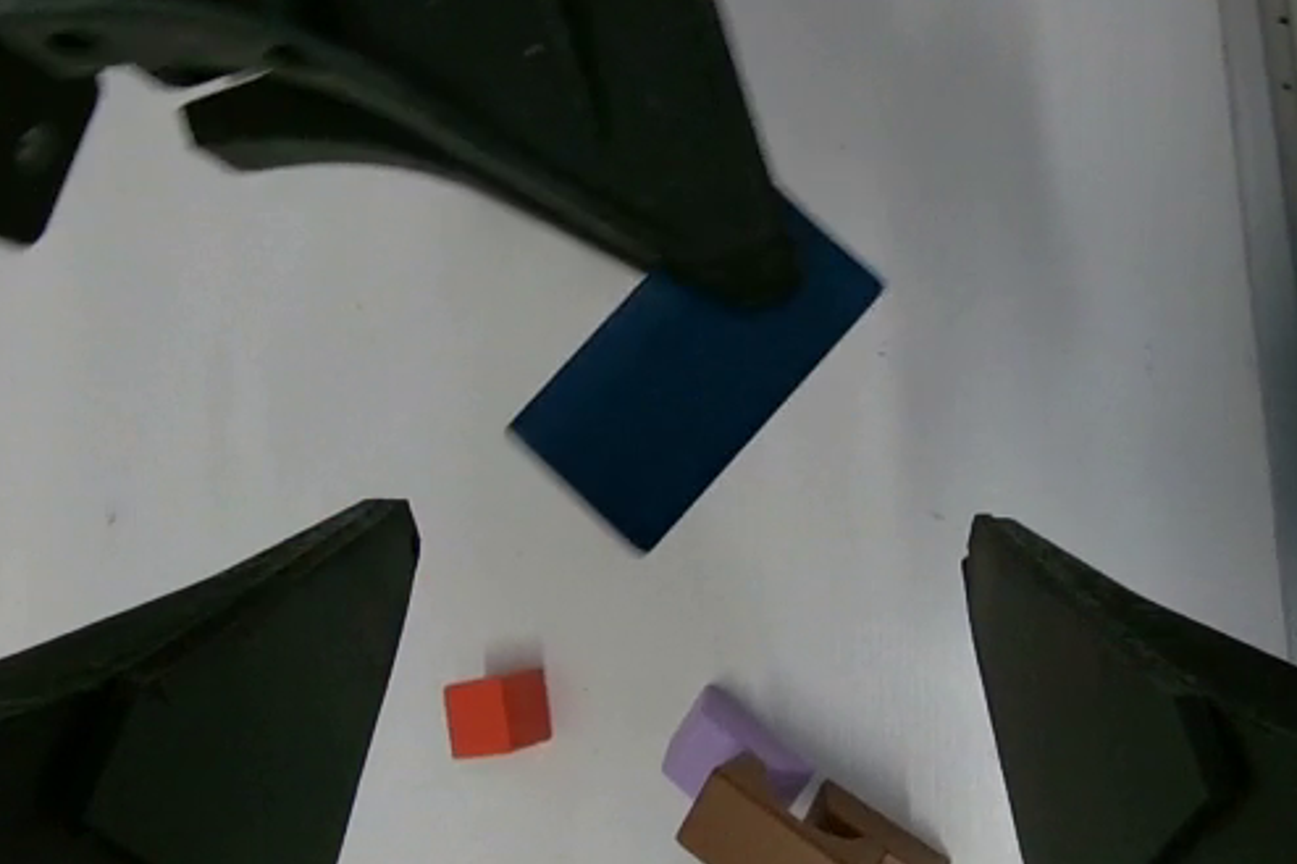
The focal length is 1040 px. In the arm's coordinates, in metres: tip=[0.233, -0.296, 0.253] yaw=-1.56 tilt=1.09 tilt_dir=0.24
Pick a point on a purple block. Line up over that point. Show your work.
Purple block: at (731, 736)
Where the gripper would land: (985, 568)
Error right in the image ≈ -0.088 m
Error up in the image ≈ -0.060 m
Image right, in the arm's axes = (cos(yaw), sin(yaw)) = (cos(-1.56), sin(-1.56)) = (0.011, -1.000)
Image up, in the arm's axes = (-sin(yaw), cos(yaw)) = (1.000, 0.011)
Move = error right × image right + error up × image up = -0.088 × (0.011, -1.000) + (-0.060) × (1.000, 0.011) = (-0.061, 0.087) m
Goal = tip + move = (0.233, -0.296) + (-0.061, 0.087) = (0.172, -0.209) m
Length of the move = √((-0.061)² + 0.087²) = 0.106 m
Lined up before moving (within 0.02 m)? 0.106 ≥ 0.02, so no
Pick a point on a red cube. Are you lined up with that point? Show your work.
Red cube: at (497, 710)
Where the gripper would land: (985, 568)
Error right in the image ≈ -0.184 m
Error up in the image ≈ -0.055 m
Image right, in the arm's axes = (cos(yaw), sin(yaw)) = (cos(-1.56), sin(-1.56)) = (0.011, -1.000)
Image up, in the arm's axes = (-sin(yaw), cos(yaw)) = (1.000, 0.011)
Move = error right × image right + error up × image up = -0.184 × (0.011, -1.000) + (-0.055) × (1.000, 0.011) = (-0.057, 0.183) m
Goal = tip + move = (0.233, -0.296) + (-0.057, 0.183) = (0.176, -0.113) m
Length of the move = √((-0.057)² + 0.183²) = 0.192 m
Lined up (within 0.02 m)? 0.192 ≥ 0.02, so no
